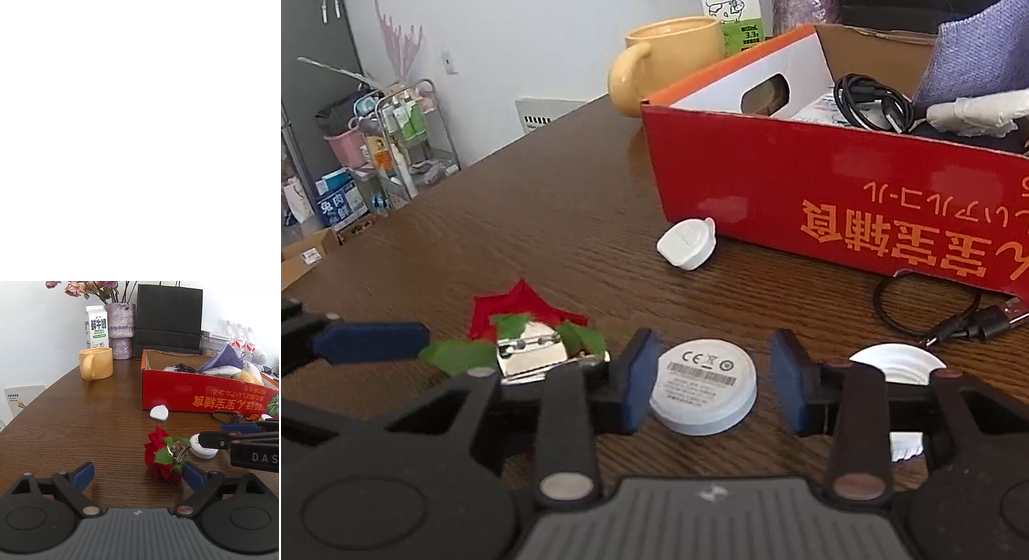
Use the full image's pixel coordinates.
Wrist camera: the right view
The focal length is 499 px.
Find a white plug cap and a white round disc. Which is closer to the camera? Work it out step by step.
White plug cap: pixel (688, 243), depth ≈ 24.7 cm
White round disc: pixel (705, 386), depth ≈ 16.7 cm
Depths: 16.7 < 24.7
Closer to the camera: white round disc
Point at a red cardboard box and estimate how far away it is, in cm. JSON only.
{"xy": [916, 209], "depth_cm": 18.8}
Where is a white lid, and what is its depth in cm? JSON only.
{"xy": [899, 359], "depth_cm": 16.0}
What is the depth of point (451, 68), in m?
1.44
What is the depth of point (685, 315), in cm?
21.9
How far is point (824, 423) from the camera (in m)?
0.09
